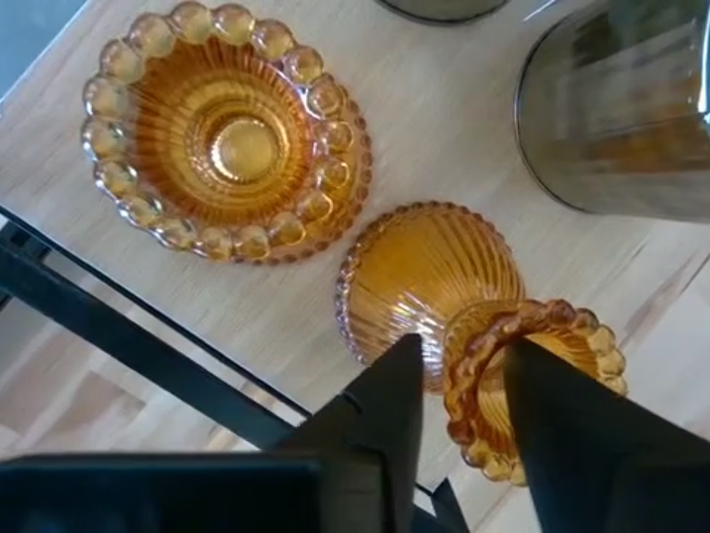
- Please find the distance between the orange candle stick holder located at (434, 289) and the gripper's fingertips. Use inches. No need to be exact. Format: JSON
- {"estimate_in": 1}
